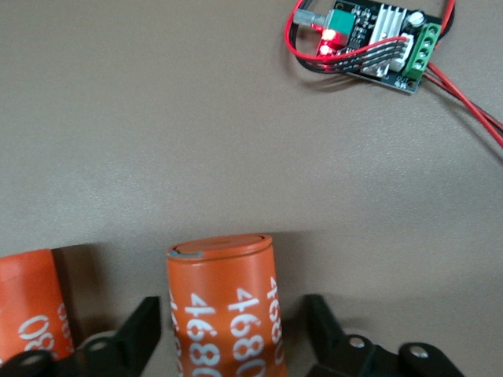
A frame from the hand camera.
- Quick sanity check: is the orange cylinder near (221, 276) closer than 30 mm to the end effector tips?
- Nope.
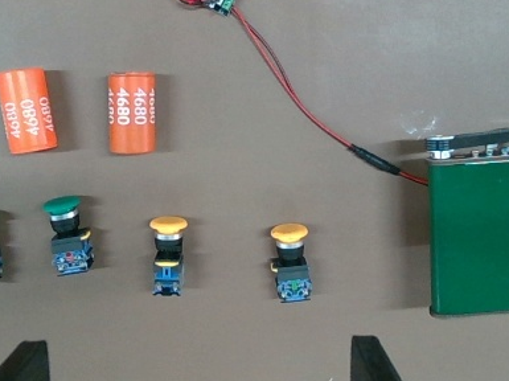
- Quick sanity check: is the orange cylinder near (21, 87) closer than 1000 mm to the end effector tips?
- Yep.
